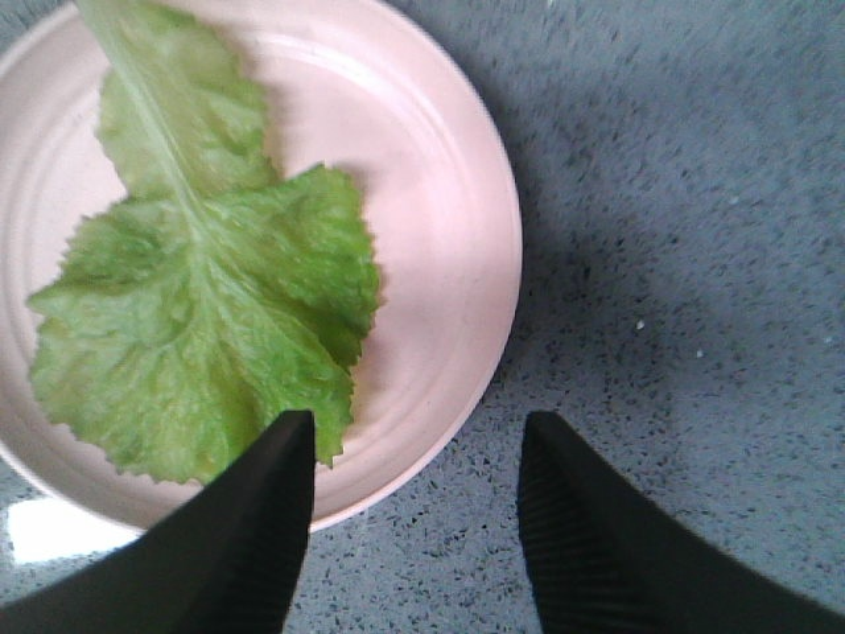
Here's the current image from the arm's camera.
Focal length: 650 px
1. If the lettuce were moved farther out on its current side of the gripper, which way would it go in the image, right or left?
A) left B) right
A)
2. Is it false that the lettuce sits right of the photo's centre?
A) no B) yes
B)
